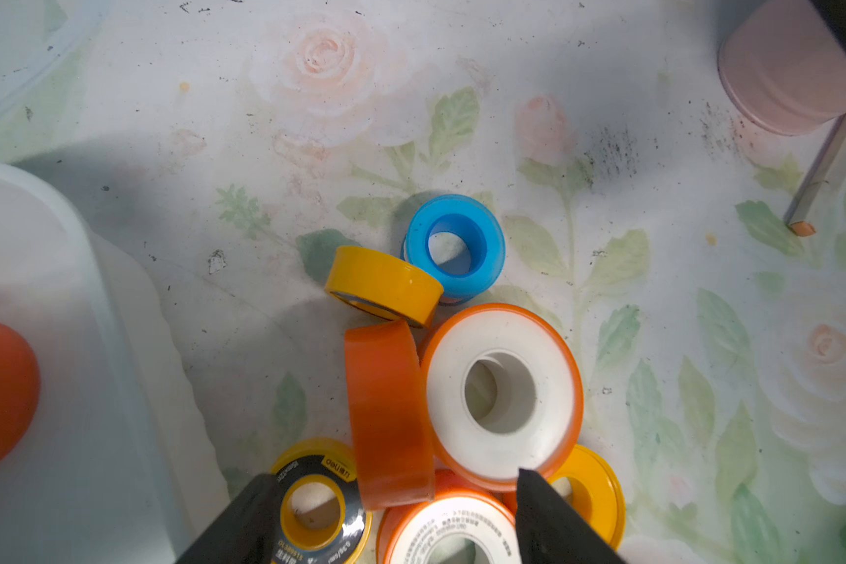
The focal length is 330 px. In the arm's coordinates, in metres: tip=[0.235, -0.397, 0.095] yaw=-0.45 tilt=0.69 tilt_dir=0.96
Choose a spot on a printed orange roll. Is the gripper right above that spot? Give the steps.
Printed orange roll: pixel (390, 425)
Going straight down, the gripper lands at: (385, 449)
Offset right in the picture ≈ 0.002 m
Offset up in the picture ≈ 0.008 m
Picture right, in the arm's axes = (cos(yaw), sin(yaw)) = (cos(-0.45), sin(-0.45)) = (0.900, -0.435)
Picture up, in the arm's axes = (-sin(yaw), cos(yaw)) = (0.435, 0.900)
Move = offset right × picture right + offset up × picture up = 0.002 × (0.900, -0.435) + 0.008 × (0.435, 0.900) = (0.005, 0.006) m
Target = tip + move = (0.235, -0.397) + (0.005, 0.006) = (0.240, -0.391) m
Length of the move = √(0.005² + 0.006²) = 0.008 m
Lined up (within 0.02 m)? 0.008 < 0.02, so yes
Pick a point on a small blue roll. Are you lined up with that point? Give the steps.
Small blue roll: pixel (453, 213)
Going straight down, the gripper lands at: (385, 449)
Offset right in the picture ≈ 0.040 m
Offset up in the picture ≈ 0.104 m
Picture right, in the arm's axes = (cos(yaw), sin(yaw)) = (cos(-0.45), sin(-0.45)) = (0.900, -0.435)
Picture up, in the arm's axes = (-sin(yaw), cos(yaw)) = (0.435, 0.900)
Move = offset right × picture right + offset up × picture up = 0.040 × (0.900, -0.435) + 0.104 × (0.435, 0.900) = (0.081, 0.076) m
Target = tip + move = (0.235, -0.397) + (0.081, 0.076) = (0.316, -0.321) m
Length of the move = √(0.081² + 0.076²) = 0.111 m
Lined up (within 0.02 m)? 0.111 ≥ 0.02, so no
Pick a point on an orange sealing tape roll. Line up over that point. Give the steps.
Orange sealing tape roll: pixel (466, 513)
Going straight down, the gripper lands at: (385, 449)
Offset right in the picture ≈ 0.041 m
Offset up in the picture ≈ -0.034 m
Picture right, in the arm's axes = (cos(yaw), sin(yaw)) = (cos(-0.45), sin(-0.45)) = (0.900, -0.435)
Picture up, in the arm's axes = (-sin(yaw), cos(yaw)) = (0.435, 0.900)
Move = offset right × picture right + offset up × picture up = 0.041 × (0.900, -0.435) + (-0.034) × (0.435, 0.900) = (0.022, -0.048) m
Target = tip + move = (0.235, -0.397) + (0.022, -0.048) = (0.257, -0.445) m
Length of the move = √(0.022² + (-0.048)²) = 0.053 m
Already lined up (within 0.02 m)? 0.053 ≥ 0.02, so no
